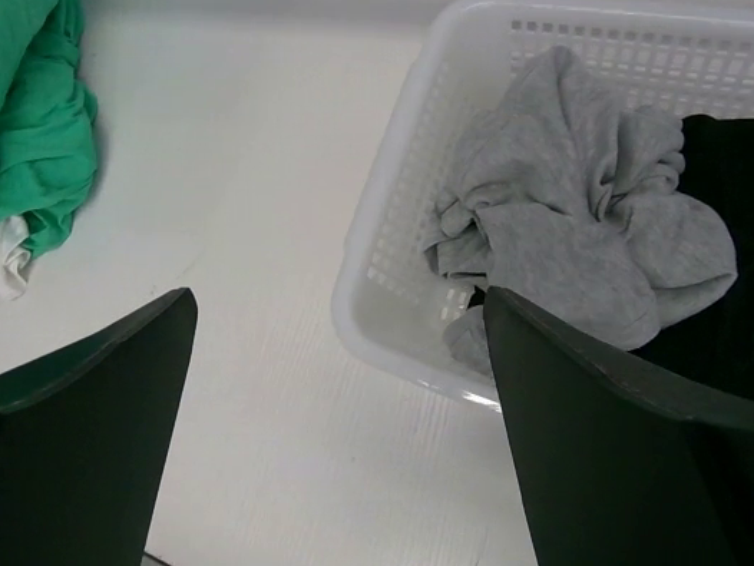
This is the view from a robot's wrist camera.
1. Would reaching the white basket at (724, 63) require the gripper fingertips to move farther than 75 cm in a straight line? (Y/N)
N.
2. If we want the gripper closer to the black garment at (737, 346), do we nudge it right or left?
Right.
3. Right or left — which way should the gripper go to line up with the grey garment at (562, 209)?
Right.
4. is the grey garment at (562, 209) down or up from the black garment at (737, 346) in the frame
Up.
